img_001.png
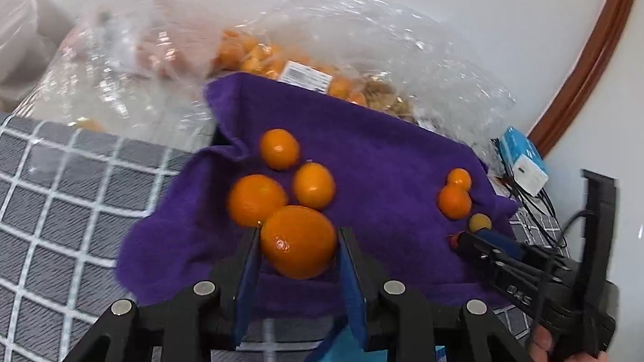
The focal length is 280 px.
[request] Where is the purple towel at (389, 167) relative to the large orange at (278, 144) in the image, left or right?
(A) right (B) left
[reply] (A)
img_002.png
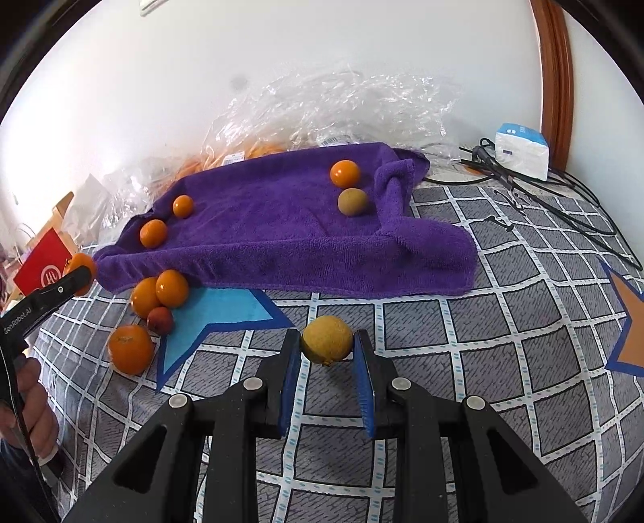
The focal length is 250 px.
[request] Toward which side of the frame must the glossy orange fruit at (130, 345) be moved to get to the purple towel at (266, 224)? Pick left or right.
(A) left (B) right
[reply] (B)
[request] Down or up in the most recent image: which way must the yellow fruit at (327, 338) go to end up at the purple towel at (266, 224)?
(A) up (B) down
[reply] (A)
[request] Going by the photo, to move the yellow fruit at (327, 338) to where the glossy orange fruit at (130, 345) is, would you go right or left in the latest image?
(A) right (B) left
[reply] (B)
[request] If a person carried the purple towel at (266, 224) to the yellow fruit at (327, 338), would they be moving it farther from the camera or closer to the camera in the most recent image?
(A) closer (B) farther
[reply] (A)
